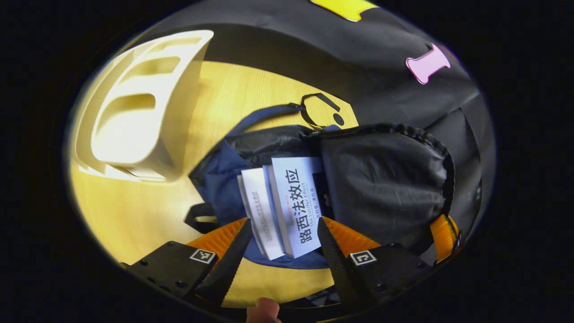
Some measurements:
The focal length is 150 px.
Input: Estimate the distance that separates the blue schoolbag at [215, 179] and the spot at [254, 62]. Report lengths in cm.
Output: 38.7 centimeters.
Input: closer one? the spot at [366, 111] / the spot at [276, 252]
Output: The spot at [276, 252].
Input: The blue schoolbag at [215, 179] is how far from the camera (cm)?
Output: 18.4 centimeters.
Input: Find which of the spot at [254, 62] and the spot at [293, 80] lies farther from the camera.
Output: The spot at [293, 80].
Input: For this image, determine the depth of the spot at [377, 82]. Report lengths in cm.
Output: 34.6 centimeters.
Input: Between the spot at [276, 57] and the spot at [324, 105], what's closest to the camera?
Output: The spot at [276, 57].
Input: How far are the spot at [276, 57] and the spot at [366, 111] from each other (cm)?
Output: 41.0 centimeters.
